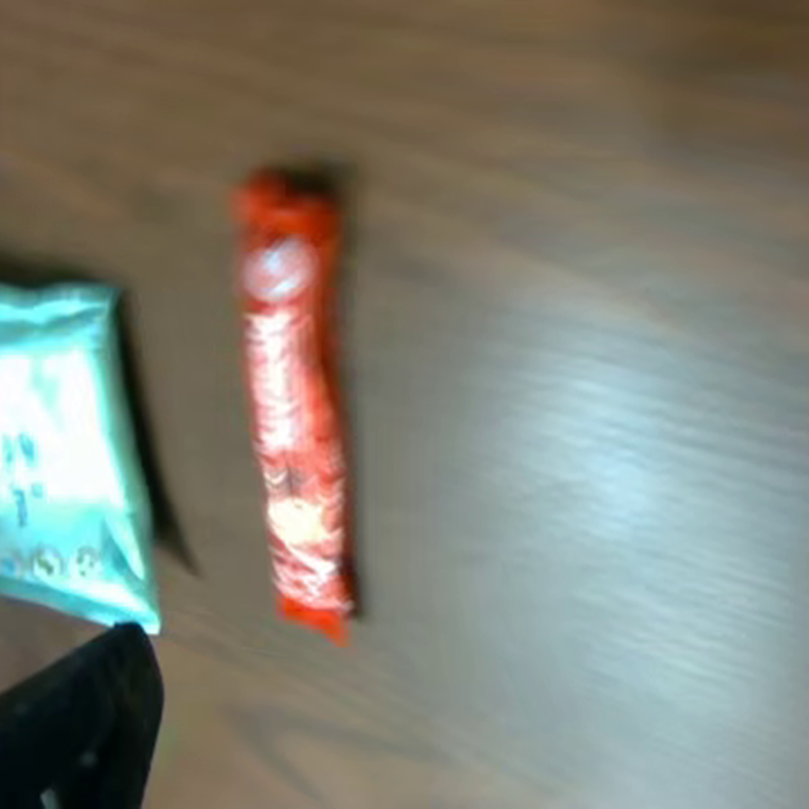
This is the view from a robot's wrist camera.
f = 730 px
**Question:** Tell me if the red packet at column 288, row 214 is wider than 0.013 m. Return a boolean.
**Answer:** True

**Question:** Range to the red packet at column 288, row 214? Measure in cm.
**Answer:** I'd estimate 19.1 cm.

